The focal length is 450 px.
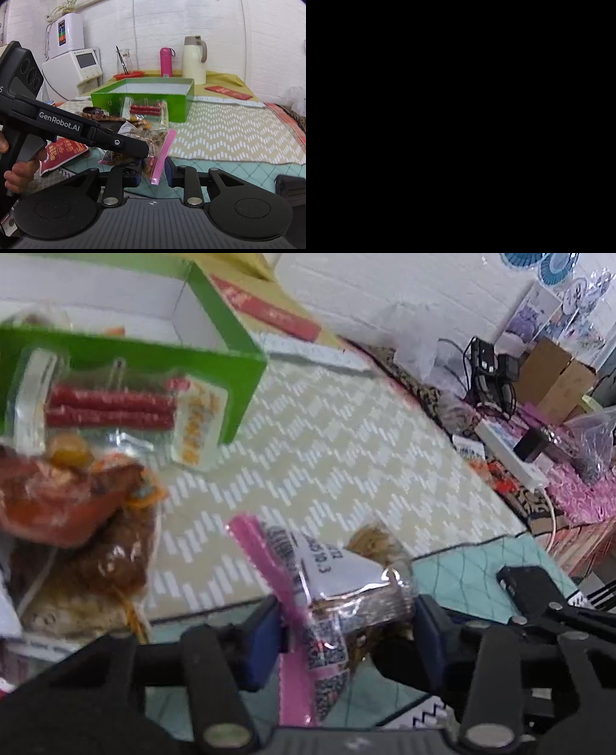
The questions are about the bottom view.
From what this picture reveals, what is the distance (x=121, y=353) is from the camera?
0.718 ft

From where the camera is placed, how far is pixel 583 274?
1.261m

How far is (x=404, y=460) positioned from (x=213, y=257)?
1.783ft

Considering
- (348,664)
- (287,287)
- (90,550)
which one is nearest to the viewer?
(348,664)

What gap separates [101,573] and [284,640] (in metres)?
0.087

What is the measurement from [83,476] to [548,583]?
0.363 metres

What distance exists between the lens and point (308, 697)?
13.6 cm

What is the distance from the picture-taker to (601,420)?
109.4 cm

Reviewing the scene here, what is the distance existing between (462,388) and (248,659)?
3.461 feet

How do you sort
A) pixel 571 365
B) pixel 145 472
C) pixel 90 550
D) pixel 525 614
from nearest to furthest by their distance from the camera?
pixel 90 550 → pixel 145 472 → pixel 525 614 → pixel 571 365

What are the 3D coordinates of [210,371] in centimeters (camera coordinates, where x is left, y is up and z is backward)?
(5.9, 7.8, -25.6)

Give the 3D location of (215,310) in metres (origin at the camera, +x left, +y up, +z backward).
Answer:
(0.080, 0.157, -0.339)

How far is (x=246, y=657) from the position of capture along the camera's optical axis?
10.1cm

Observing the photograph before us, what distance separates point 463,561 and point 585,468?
1049 mm

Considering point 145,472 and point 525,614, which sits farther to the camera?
point 525,614

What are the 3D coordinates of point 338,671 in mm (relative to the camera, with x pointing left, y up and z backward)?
(-9, -54, -137)

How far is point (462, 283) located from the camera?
106.1cm

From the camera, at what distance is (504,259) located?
1.058m

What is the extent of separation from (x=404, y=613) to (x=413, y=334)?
94.9cm

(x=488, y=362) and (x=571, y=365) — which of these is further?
(x=571, y=365)

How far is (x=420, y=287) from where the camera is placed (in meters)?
1.014

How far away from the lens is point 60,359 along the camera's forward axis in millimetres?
199

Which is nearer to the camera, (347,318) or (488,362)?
(347,318)
